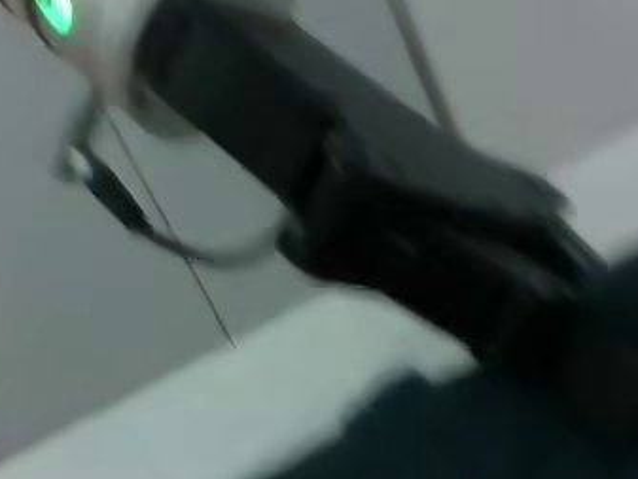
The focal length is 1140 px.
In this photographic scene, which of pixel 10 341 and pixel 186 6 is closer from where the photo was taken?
pixel 186 6

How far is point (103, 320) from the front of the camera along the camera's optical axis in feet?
4.472

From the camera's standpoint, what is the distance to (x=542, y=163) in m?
1.096

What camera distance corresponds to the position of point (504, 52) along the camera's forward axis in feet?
3.464

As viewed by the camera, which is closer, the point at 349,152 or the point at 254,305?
the point at 349,152

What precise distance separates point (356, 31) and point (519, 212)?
3.388 feet

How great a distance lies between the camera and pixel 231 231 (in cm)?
134.8

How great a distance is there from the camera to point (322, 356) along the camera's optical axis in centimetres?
63.3

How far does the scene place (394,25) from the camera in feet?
4.253

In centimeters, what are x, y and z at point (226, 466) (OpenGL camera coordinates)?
(-4.7, -11.5, -57.4)

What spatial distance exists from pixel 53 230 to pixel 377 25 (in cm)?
43.0

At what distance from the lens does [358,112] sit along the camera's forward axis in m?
0.267

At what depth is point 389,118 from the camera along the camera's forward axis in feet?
0.908

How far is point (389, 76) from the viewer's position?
4.301ft

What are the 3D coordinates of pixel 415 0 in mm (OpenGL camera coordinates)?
(97, 242, -1206)

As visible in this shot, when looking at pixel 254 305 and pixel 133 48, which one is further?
pixel 254 305

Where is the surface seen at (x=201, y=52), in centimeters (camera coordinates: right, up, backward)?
(-2.8, 4.5, -27.9)

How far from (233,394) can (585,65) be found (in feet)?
1.447

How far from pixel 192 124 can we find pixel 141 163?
3.411 feet

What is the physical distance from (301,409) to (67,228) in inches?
30.70

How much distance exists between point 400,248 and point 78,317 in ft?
3.748
